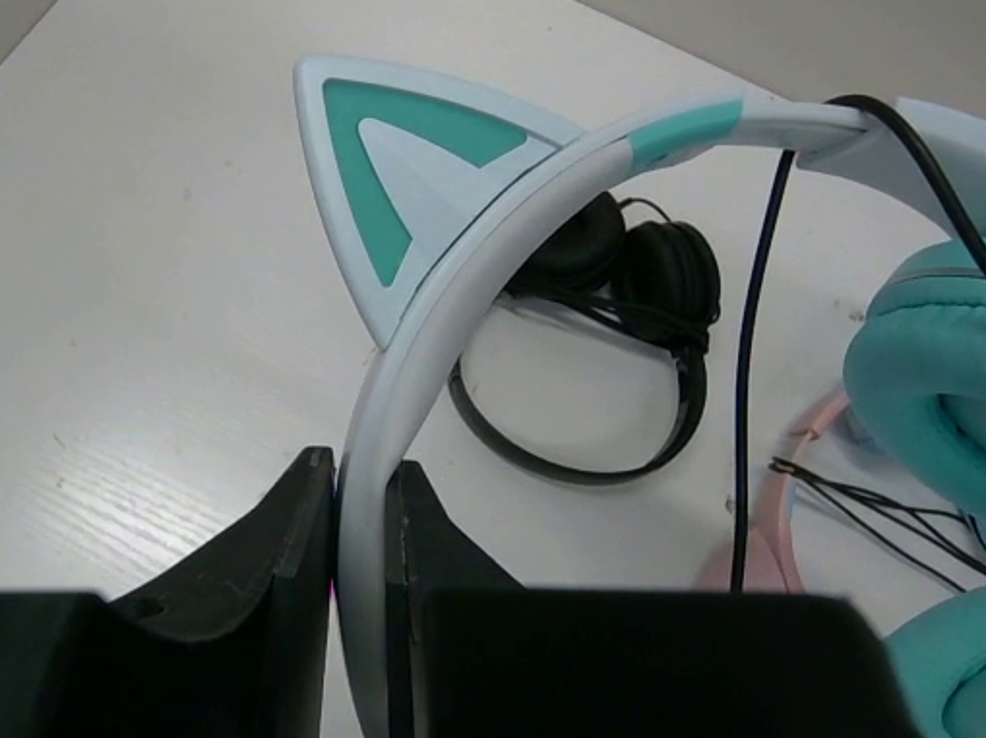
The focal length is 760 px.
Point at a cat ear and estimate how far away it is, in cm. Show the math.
Location: (411, 150)
Edge pixels: (297, 70), (467, 226)
Apparent size = √((467 − 297)² + (226 − 70)²) = 231 px
Physical size ≈ 3.9 cm
Distance = focal length × physical size ÷ apparent size = 760 × 3.9 ÷ 231 = 12.8 cm
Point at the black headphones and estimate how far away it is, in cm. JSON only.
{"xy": [655, 270], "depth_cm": 42.3}
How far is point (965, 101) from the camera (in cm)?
48.9
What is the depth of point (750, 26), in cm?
51.1
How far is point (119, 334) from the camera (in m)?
0.438
